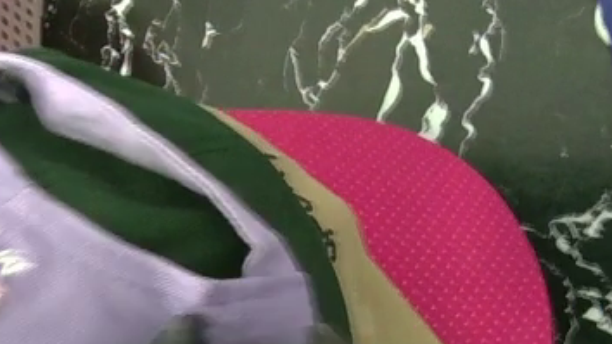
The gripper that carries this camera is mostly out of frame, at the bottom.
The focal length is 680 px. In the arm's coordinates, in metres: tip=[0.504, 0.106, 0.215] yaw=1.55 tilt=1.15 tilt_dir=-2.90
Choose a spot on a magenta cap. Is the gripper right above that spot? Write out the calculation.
Magenta cap: pixel (424, 223)
Going straight down, the gripper lands at: (249, 337)
Offset right in the image ≈ 0.020 m
Offset up in the image ≈ 0.038 m
Image right, in the arm's axes = (cos(yaw), sin(yaw)) = (cos(1.55), sin(1.55)) = (0.021, 1.000)
Image up, in the arm's axes = (-sin(yaw), cos(yaw)) = (-1.000, 0.021)
Move = offset right * image right + offset up * image up = 0.020 * (0.021, 1.000) + 0.038 * (-1.000, 0.021) = (-0.038, 0.021) m
New position = tip + move = (0.504, 0.106) + (-0.038, 0.021) = (0.466, 0.127) m
Length of the move = sqrt((-0.038)^2 + 0.021^2) = 0.043 m
Lined up (within 0.02 m)? 0.043 >= 0.02, so no
